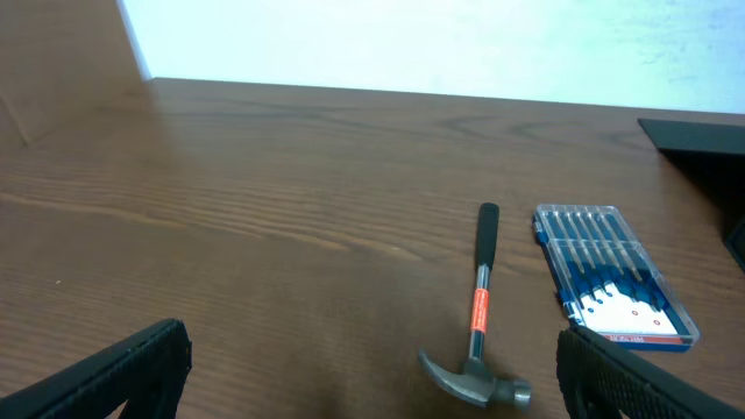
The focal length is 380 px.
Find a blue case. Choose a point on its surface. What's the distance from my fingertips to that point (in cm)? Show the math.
Where the fingertips would meet: at (371, 344), depth ≈ 9.5 cm
Blue case: at (619, 300), depth ≈ 26.3 cm
Forward = object depth − fingertip depth = 26.3 − 9.5 = 16.8 cm
Right of the fingertips ≈ 17.3 cm
Down from the fingertips ≈ 3.0 cm
Straight-line distance = √(forward² + right² + down²) = √(16.8² + 17.3² + 3.0²) = 24.3 cm
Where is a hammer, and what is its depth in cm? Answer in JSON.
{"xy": [474, 385], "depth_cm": 21.1}
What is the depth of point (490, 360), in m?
0.236
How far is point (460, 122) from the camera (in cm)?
50.2
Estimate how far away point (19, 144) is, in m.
0.487
